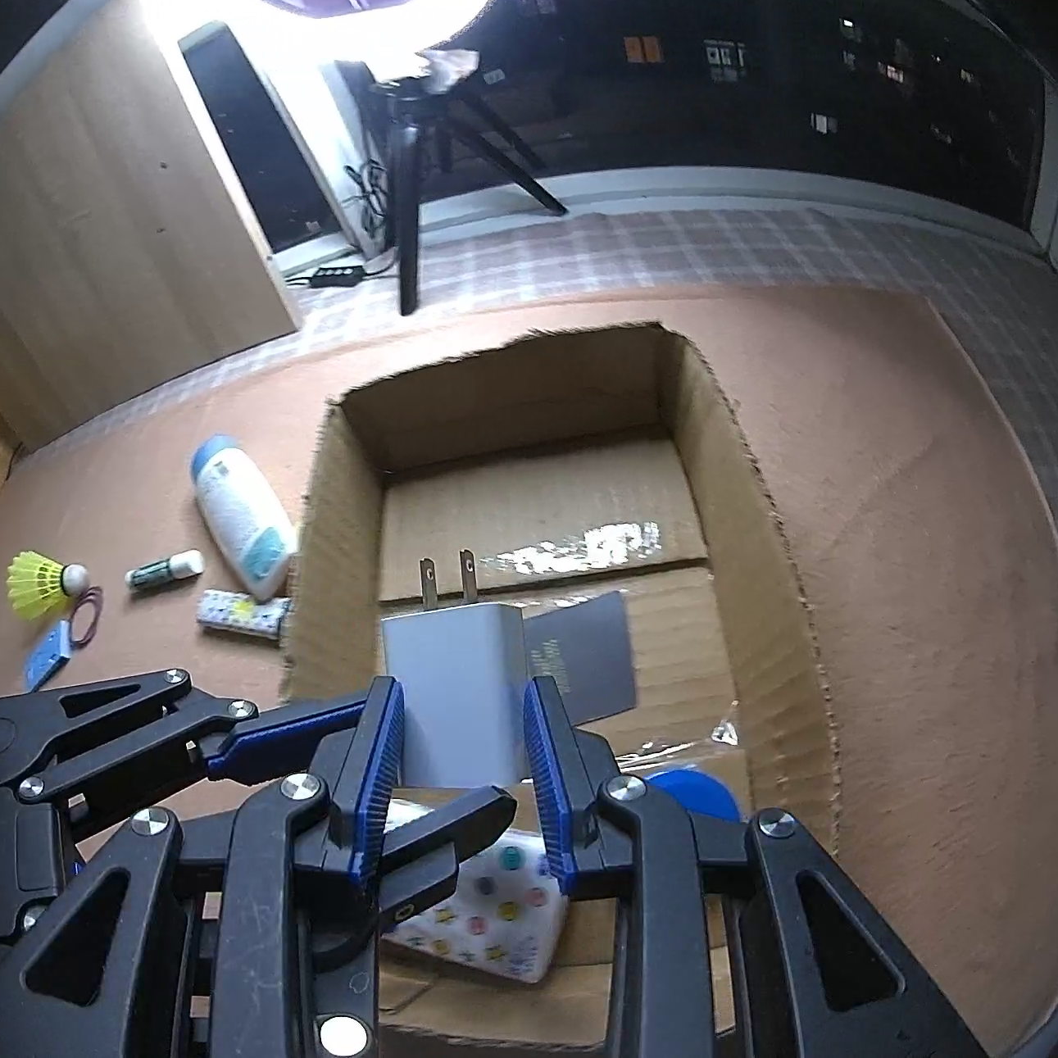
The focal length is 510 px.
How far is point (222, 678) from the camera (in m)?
0.251
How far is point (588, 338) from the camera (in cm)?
20.2
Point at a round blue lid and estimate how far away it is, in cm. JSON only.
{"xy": [220, 442], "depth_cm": 30.9}
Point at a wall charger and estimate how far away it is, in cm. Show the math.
Position in the image: (456, 660)
Endpoints: (395, 677), (526, 664)
Size in the image = sqrt((526 - 395)**2 + (677 - 664)**2) = 132 px
Physical size ~ 3.0 cm
Distance from the camera = focal length * physical size / size in the image = 510 * 3.0 / 132 = 11.6 cm
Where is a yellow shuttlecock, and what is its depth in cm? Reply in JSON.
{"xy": [42, 582], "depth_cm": 31.0}
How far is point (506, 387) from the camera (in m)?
0.226
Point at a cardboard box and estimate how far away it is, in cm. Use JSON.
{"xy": [592, 456], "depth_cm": 23.9}
